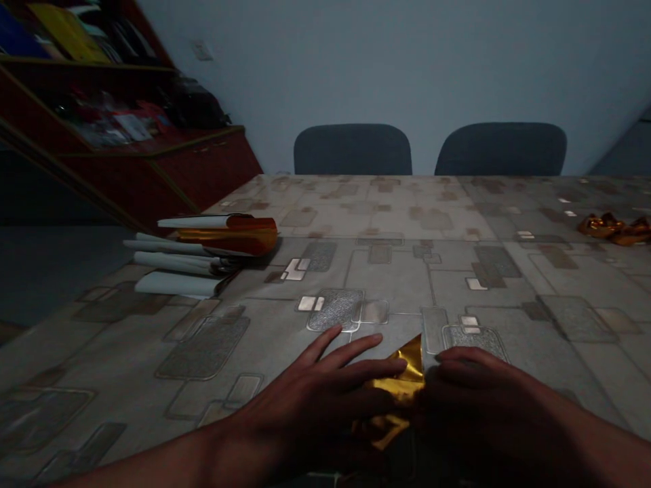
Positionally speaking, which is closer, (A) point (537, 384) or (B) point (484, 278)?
(A) point (537, 384)

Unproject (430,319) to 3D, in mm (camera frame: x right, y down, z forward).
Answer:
(132, 127, 247)

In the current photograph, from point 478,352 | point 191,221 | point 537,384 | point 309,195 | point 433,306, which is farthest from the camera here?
point 309,195

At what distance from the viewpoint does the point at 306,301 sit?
1.022ft

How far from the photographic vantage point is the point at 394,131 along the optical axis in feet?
2.169

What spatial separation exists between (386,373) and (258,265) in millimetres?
279

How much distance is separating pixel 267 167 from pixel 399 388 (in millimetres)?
2026

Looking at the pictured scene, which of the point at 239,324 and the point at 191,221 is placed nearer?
the point at 239,324

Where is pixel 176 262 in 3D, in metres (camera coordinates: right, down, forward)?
(-0.201, 0.033, 0.366)

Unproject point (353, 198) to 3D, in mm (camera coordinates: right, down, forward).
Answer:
(74, -156, 546)

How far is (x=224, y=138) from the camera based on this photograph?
1443 millimetres

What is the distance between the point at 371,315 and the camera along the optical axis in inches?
10.63

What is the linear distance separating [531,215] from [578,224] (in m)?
0.086

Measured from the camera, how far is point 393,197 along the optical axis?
52.1cm

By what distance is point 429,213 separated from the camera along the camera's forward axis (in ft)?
1.436

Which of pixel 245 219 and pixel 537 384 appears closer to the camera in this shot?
pixel 537 384

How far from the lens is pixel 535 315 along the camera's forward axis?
0.217 meters

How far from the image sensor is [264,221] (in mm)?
390

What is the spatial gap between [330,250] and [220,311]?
190 mm

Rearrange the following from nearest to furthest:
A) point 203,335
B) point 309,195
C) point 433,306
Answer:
point 433,306 → point 203,335 → point 309,195

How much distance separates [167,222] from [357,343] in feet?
1.323

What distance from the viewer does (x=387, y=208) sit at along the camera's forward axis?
18.86 inches

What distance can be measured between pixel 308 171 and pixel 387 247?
540mm
